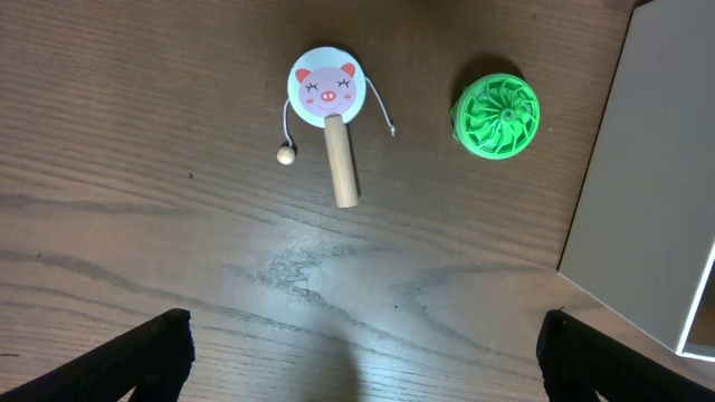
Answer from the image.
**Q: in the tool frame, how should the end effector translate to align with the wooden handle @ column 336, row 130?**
Adjust 1.4 centimetres to the left and 1.1 centimetres up.

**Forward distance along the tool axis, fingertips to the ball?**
Roughly 15.7 centimetres.

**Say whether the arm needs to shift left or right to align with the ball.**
Left, as far as I can tell.

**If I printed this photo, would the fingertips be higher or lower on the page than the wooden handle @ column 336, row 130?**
In the photo, the fingertips appear lower than the wooden handle @ column 336, row 130.

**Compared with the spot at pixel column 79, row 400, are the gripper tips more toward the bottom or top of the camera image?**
The gripper tips are nearer the top of the camera image than the spot at pixel column 79, row 400.

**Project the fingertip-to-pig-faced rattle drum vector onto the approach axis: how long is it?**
Something like 16.8 centimetres.

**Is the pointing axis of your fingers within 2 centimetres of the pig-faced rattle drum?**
No

